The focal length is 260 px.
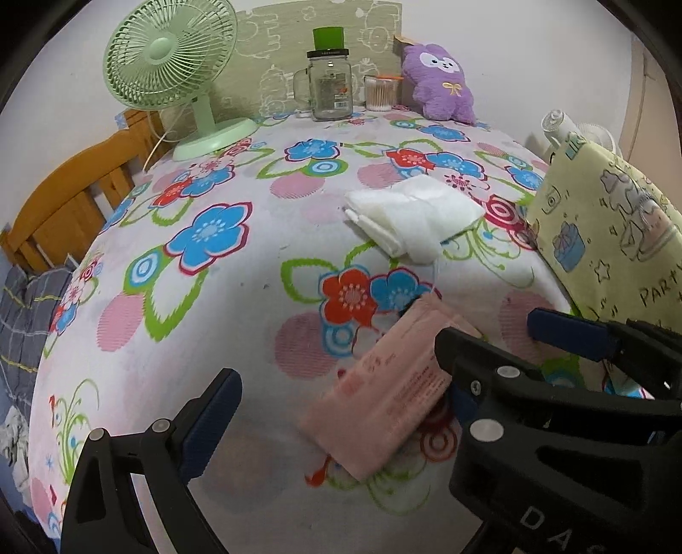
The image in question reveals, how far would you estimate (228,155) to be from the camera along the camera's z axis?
1.044ft

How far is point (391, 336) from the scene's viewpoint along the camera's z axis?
12.4cm

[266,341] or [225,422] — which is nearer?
[225,422]

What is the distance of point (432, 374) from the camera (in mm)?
112

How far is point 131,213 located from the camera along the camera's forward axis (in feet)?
0.823

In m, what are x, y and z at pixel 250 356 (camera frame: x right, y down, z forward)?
(-0.048, 0.030, 0.128)

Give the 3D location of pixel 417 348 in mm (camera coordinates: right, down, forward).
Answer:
(35, 24, 119)

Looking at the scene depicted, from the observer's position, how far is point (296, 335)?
5.32 inches

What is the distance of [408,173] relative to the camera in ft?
0.786

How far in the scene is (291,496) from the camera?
0.282 ft

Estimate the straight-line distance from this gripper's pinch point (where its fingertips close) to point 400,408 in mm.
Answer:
38

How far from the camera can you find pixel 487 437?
0.043m

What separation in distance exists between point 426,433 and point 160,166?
548 millimetres

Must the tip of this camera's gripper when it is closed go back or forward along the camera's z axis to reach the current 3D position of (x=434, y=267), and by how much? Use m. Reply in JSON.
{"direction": "forward", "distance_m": 0.028}

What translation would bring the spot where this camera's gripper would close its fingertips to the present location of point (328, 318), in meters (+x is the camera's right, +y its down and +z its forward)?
(-0.008, -0.024, 0.010)

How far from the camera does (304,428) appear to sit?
0.105 metres

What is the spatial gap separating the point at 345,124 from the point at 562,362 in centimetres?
42.9

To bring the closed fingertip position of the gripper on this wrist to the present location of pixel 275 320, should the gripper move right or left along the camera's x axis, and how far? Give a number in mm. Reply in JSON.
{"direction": "left", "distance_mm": 38}

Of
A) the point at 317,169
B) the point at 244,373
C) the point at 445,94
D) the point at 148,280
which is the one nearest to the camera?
the point at 244,373

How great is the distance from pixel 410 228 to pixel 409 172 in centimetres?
13.5

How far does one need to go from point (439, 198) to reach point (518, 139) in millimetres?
752

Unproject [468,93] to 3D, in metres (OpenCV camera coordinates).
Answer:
(0.252, -0.414, 0.363)

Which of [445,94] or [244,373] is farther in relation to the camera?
[445,94]

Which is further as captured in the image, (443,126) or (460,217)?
(443,126)

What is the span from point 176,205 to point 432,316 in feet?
0.928

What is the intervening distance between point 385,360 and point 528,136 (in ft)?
2.935

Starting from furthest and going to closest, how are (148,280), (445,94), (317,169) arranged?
(445,94) → (317,169) → (148,280)
